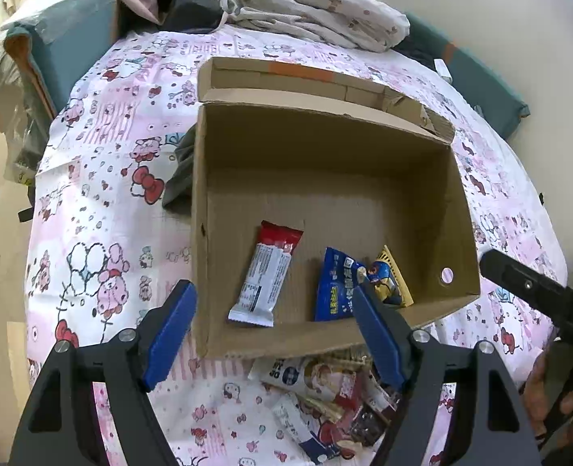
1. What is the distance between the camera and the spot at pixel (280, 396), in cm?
20.3 cm.
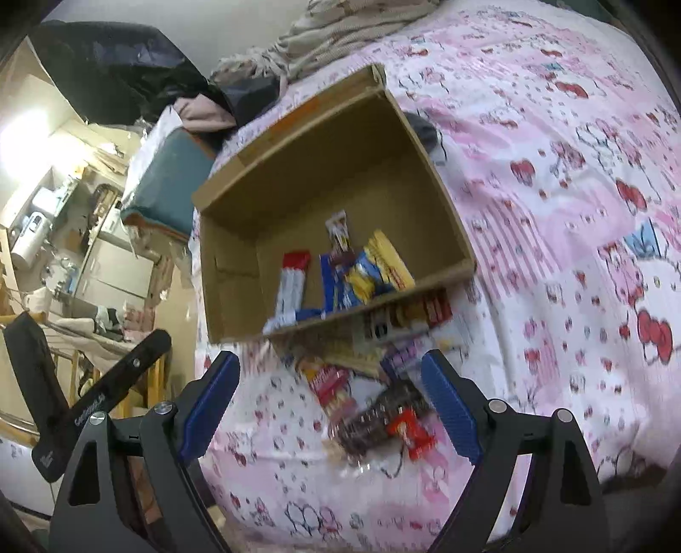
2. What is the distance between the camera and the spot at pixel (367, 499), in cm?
19.1 cm.
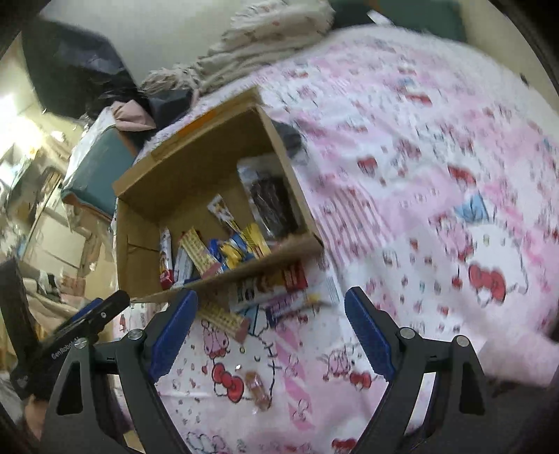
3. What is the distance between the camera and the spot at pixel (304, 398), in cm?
17.6 cm.
